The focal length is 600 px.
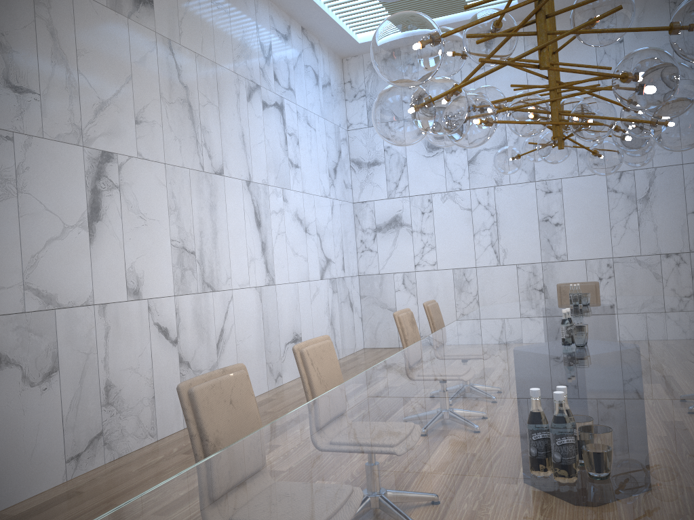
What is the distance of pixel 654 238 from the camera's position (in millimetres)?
8650

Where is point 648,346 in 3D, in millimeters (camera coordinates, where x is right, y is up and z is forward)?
(1661, -474, 3308)

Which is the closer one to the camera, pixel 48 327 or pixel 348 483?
pixel 348 483

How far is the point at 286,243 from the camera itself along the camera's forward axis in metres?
7.88

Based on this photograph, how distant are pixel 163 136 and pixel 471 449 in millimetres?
4773

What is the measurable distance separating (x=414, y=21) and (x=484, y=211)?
7.56 meters

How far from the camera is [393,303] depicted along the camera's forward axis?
33.1 feet

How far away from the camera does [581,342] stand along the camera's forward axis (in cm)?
343

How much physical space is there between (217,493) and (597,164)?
4.18 meters

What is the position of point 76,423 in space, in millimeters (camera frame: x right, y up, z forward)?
(-2009, -1216, 4476)

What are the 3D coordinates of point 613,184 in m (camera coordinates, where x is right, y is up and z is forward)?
(3.92, 1.11, 8.83)

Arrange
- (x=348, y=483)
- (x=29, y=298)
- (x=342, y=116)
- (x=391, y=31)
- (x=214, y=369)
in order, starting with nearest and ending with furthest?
(x=348, y=483) → (x=391, y=31) → (x=29, y=298) → (x=214, y=369) → (x=342, y=116)

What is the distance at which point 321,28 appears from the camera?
9014mm

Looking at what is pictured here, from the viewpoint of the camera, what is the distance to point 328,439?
195 cm

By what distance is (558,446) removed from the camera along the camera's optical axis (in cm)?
143

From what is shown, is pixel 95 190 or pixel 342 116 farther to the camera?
pixel 342 116

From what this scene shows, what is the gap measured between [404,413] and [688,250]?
25.7 feet

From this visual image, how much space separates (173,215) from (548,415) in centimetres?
446

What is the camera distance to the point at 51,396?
428cm

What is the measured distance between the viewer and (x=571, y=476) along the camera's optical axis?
142 centimetres

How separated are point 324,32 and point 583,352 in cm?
729

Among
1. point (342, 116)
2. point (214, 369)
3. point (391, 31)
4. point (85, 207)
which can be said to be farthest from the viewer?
point (342, 116)

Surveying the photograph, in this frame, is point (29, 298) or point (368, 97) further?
point (368, 97)
